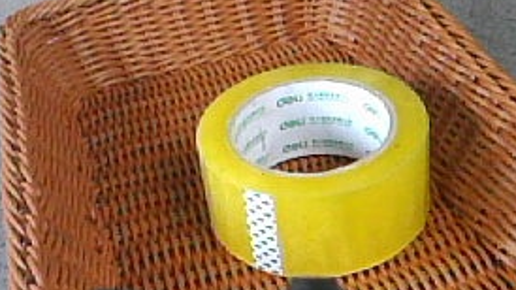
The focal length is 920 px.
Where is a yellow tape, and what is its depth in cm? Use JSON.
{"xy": [341, 221], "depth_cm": 40.1}
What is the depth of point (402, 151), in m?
0.41
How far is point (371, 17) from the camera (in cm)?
55.3
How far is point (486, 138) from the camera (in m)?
0.44
